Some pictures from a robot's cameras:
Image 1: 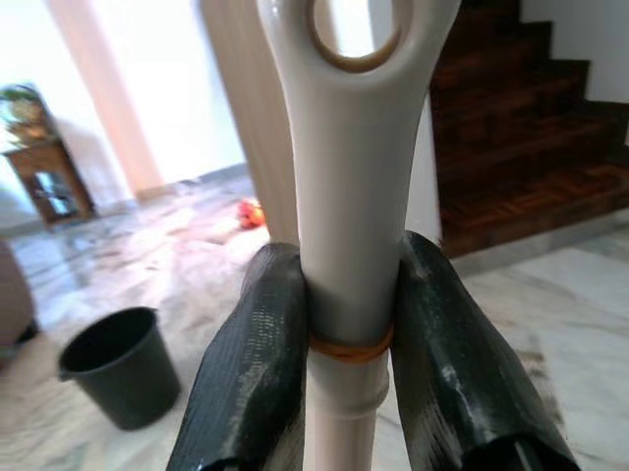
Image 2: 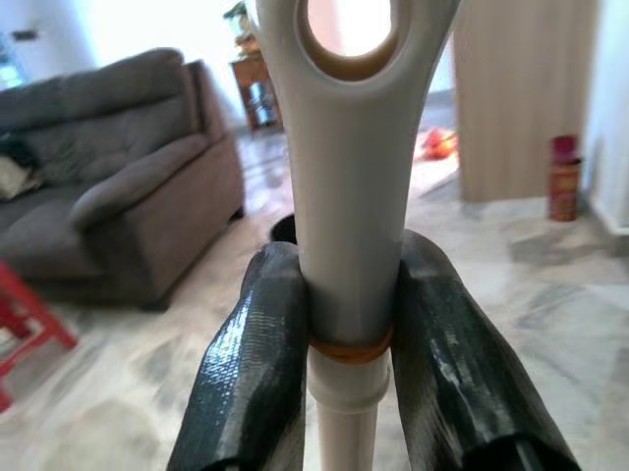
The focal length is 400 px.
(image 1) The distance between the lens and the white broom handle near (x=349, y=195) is 68 mm.
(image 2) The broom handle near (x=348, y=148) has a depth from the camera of 62 mm.
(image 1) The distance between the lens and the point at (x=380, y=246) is 74 mm.
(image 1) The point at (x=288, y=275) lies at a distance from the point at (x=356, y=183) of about 22 mm.
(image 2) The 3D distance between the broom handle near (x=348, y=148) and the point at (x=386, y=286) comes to 30 mm.
